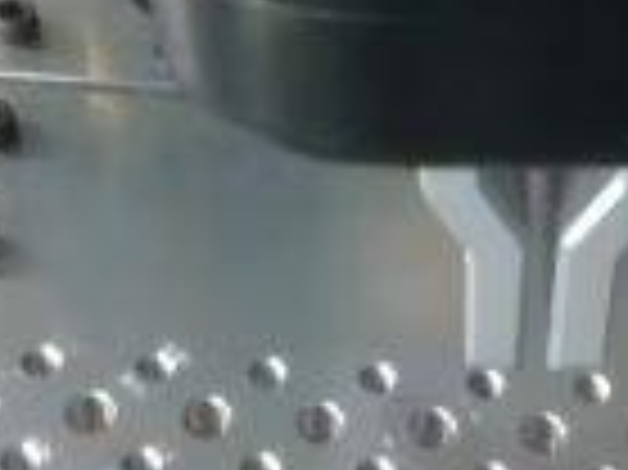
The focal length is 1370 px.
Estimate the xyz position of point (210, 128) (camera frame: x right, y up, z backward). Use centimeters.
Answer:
(-2.1, 2.2, -28.7)

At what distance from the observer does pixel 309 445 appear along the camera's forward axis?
240mm

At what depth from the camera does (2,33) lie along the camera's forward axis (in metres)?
0.299

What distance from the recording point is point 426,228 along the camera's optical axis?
0.273 m

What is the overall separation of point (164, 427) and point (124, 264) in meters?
0.037

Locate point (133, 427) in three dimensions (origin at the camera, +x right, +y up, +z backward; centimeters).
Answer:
(-3.1, -3.3, -24.1)

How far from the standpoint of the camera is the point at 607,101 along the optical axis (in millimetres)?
93

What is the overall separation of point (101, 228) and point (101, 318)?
0.022 meters

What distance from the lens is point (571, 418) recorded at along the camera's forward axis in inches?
9.64

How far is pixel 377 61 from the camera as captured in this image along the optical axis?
92 millimetres

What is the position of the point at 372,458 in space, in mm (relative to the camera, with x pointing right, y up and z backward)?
(10, -39, -239)

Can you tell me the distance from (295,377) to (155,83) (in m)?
0.080

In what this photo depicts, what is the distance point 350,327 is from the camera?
0.256 m

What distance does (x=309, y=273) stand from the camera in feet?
0.866

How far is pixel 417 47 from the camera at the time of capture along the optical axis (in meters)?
0.091
